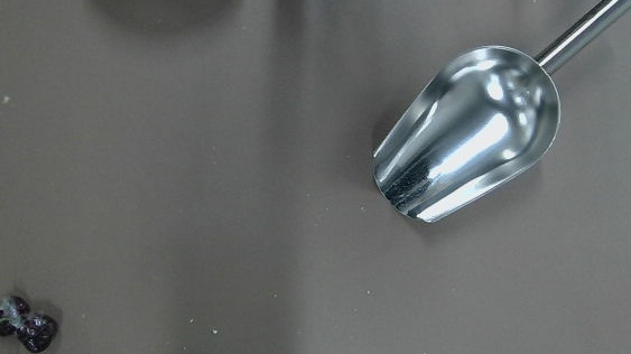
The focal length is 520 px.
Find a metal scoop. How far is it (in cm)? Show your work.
Pixel: (482, 123)
Opposite edges: (471, 50), (555, 135)
Span in pixels = sqrt((555 - 471)^2 + (135 - 50)^2) = 120 px
Actual span ≈ 8.8 cm
Depth = focal length * actual span / span in pixels = 520 * 8.8 / 120 = 38.1 cm
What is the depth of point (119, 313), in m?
0.386
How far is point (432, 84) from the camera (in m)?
0.387
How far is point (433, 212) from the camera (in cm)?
39.1
